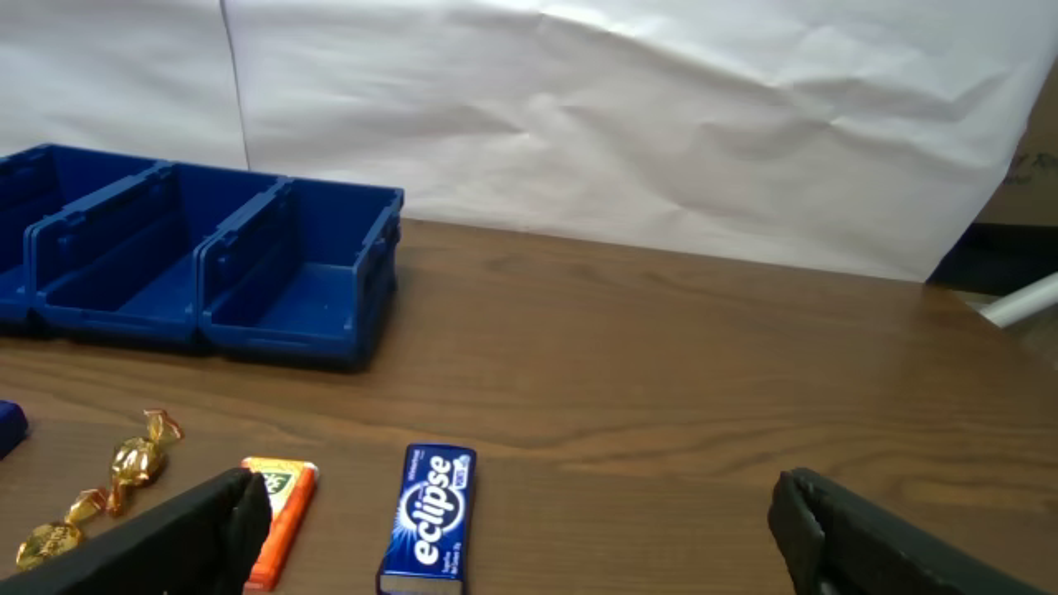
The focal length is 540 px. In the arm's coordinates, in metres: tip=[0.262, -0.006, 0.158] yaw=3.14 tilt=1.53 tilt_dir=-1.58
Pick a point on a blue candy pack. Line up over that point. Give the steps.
Blue candy pack: pixel (428, 511)
Going straight down, the gripper lands: below the picture
Offset right in the picture ≈ -0.031 m
Offset up in the picture ≈ 0.100 m
Picture right, in the arm's axes = (cos(yaw), sin(yaw)) = (cos(3.14), sin(3.14)) = (-1.000, 0.002)
Picture up, in the arm's axes = (-sin(yaw), cos(yaw)) = (-0.002, -1.000)
Move = offset right * picture right + offset up * picture up = -0.031 * (-1.000, 0.002) + 0.100 * (-0.002, -1.000) = (0.031, -0.100) m
Goal = tip + move = (0.262, -0.006) + (0.031, -0.100) = (0.293, -0.106) m
Length of the move = sqrt(0.031^2 + (-0.100)^2) = 0.105 m
Lined up before moving (within 0.02 m)? 0.105 >= 0.02, so no
